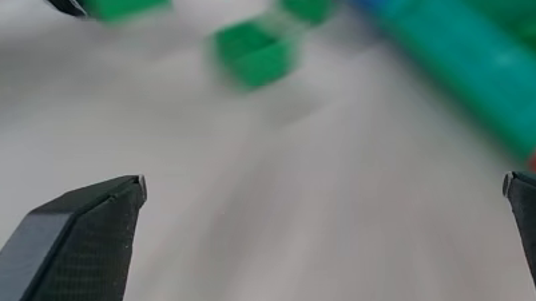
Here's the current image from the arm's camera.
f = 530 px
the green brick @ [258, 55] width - 0.04 metres
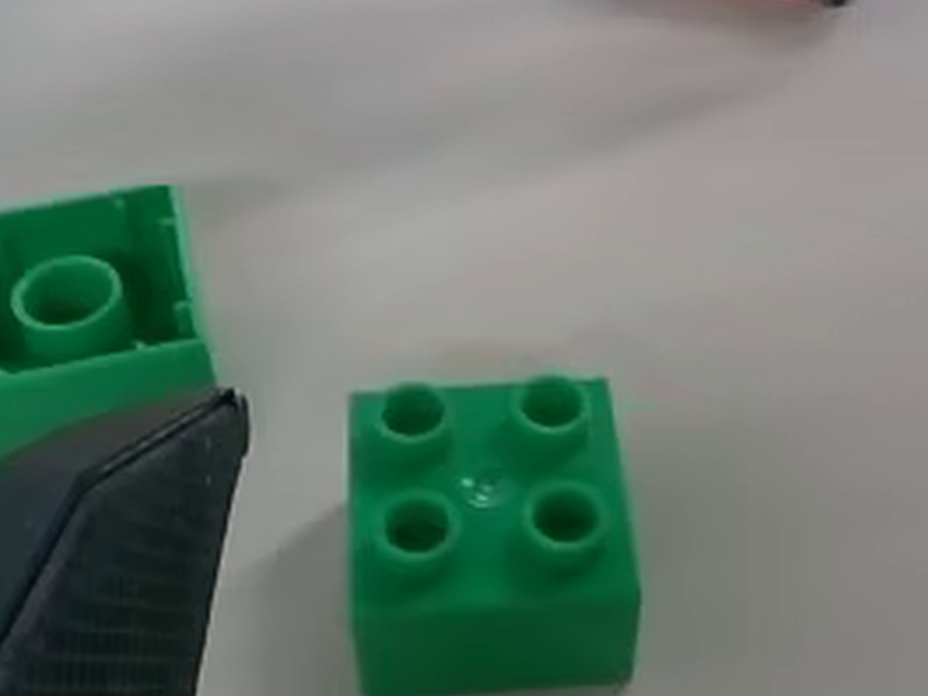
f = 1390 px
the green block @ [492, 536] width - 0.03 metres
